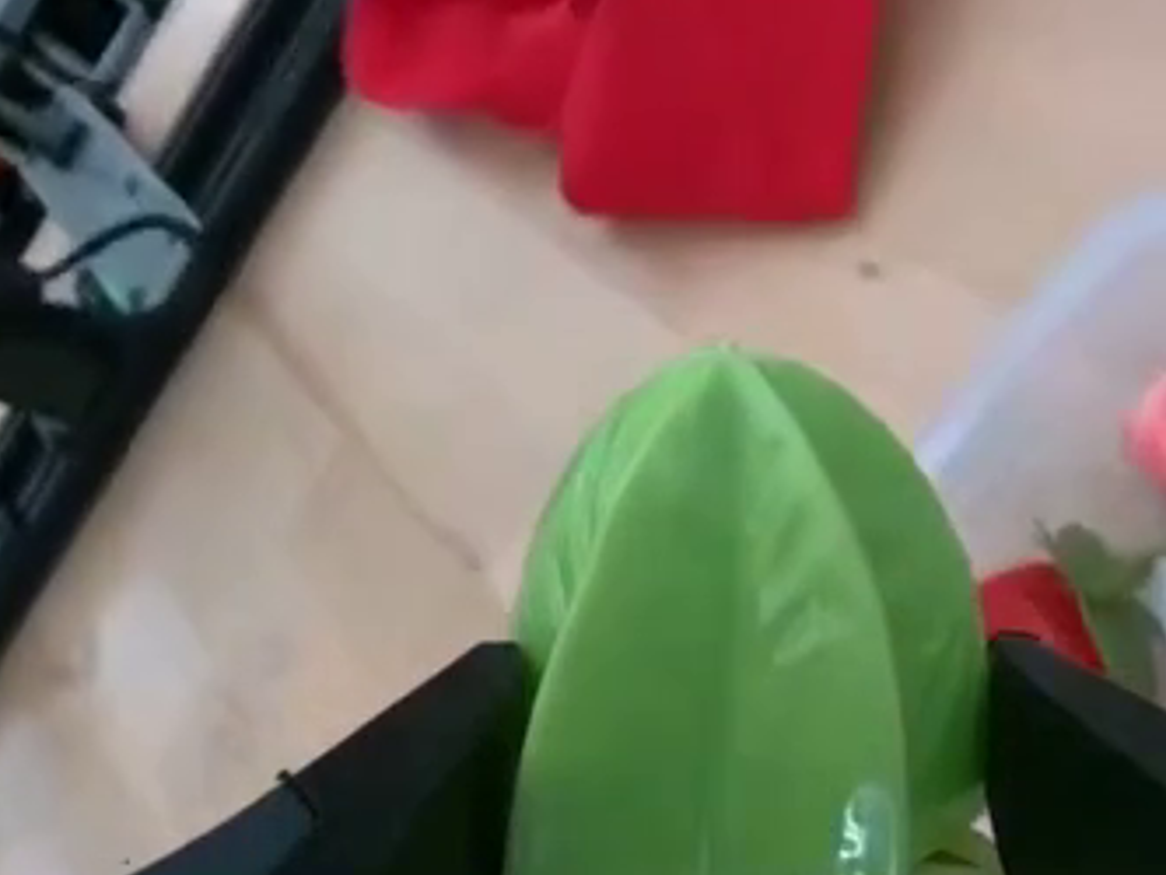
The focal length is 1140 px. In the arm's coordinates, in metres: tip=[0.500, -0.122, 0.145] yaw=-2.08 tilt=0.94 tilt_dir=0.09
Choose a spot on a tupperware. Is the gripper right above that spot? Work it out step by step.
Tupperware: at (1160, 243)
Going straight down, the gripper lands at: (744, 685)
Gap right in the image ≈ 0.022 m
Gap up in the image ≈ 0.117 m
Image right, in the arm's axes = (cos(yaw), sin(yaw)) = (cos(-2.08), sin(-2.08)) = (-0.487, -0.873)
Image up, in the arm's axes = (-sin(yaw), cos(yaw)) = (0.873, -0.487)
Move = gap right × image right + gap up × image up = 0.022 × (-0.487, -0.873) + 0.117 × (0.873, -0.487) = (0.091, -0.076) m
New position = tip + move = (0.500, -0.122) + (0.091, -0.076) = (0.591, -0.198) m
Length of the move = √(0.091² + (-0.076)²) = 0.119 m
Lined up (within 0.02 m)? 0.119 ≥ 0.02, so no
